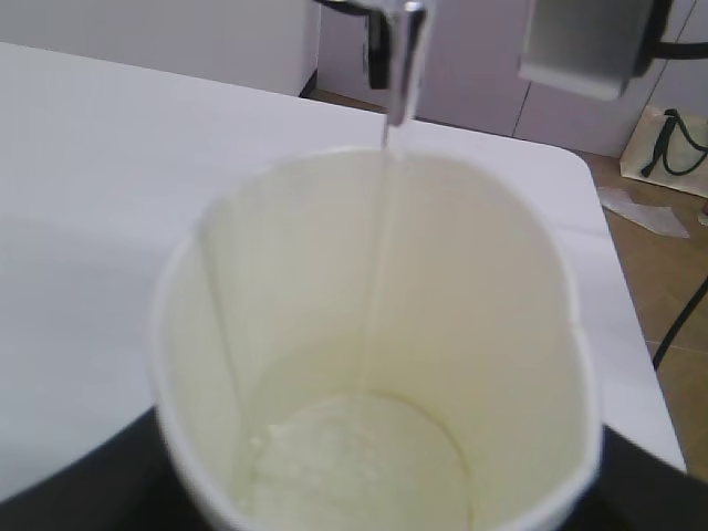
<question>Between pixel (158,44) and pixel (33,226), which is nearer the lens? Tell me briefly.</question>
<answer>It's pixel (33,226).</answer>
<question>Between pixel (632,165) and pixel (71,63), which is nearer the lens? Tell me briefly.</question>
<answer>It's pixel (71,63).</answer>
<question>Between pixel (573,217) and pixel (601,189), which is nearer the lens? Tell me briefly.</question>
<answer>It's pixel (573,217).</answer>
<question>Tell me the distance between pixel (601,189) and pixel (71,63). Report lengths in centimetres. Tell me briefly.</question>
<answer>That's roughly 182.9 cm.</answer>
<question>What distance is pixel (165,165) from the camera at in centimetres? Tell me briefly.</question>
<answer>39.5 cm, roughly.</answer>
